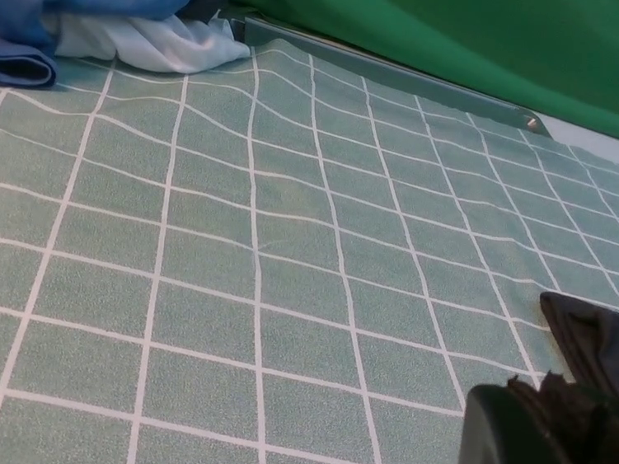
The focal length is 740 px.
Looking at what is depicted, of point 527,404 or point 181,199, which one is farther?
point 181,199

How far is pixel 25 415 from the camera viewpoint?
24.9 cm

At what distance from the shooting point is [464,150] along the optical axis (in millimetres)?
579

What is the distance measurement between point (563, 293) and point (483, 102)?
0.878ft

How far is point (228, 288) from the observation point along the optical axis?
1.130 feet

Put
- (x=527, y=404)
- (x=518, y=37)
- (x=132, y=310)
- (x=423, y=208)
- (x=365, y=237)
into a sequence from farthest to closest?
(x=518, y=37) > (x=423, y=208) > (x=365, y=237) > (x=132, y=310) > (x=527, y=404)

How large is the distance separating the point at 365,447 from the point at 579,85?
20.65 inches

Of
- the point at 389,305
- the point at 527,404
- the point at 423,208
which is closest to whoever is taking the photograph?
the point at 527,404

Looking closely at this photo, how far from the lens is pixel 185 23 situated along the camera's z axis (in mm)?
515

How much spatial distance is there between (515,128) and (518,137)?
2.0 cm

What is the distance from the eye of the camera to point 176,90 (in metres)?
0.48

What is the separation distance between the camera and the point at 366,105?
0.58m

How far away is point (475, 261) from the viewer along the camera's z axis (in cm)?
45.1

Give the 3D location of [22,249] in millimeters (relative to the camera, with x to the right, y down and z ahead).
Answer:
(-124, 7, 313)

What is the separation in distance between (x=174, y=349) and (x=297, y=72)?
0.32 metres

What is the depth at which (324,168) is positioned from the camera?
47.4cm

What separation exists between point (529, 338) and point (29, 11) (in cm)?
32.7

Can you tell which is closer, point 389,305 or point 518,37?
point 389,305

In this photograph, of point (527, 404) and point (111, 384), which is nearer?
point (527, 404)

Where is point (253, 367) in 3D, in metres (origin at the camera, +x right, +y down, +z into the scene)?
(-0.023, 0.057, 0.310)

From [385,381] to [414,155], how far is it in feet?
0.79

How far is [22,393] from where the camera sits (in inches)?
10.06

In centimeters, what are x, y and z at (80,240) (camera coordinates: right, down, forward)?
(-10.4, 0.4, 33.1)
